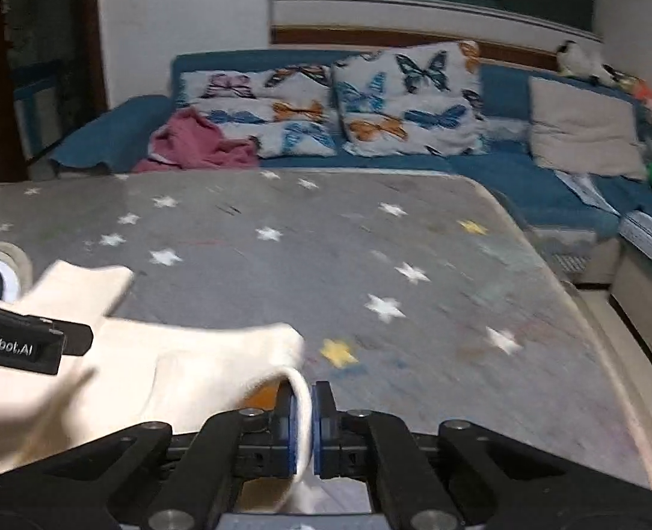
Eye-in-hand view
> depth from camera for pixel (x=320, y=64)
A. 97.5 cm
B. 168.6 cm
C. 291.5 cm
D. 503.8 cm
B
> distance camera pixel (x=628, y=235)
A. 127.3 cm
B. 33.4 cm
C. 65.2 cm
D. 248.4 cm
A
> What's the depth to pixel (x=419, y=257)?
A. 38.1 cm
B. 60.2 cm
A
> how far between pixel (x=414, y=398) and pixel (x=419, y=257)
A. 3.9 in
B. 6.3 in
B
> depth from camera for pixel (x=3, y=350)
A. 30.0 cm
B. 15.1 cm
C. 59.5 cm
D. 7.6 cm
B
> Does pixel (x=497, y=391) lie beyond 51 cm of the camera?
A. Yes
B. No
B
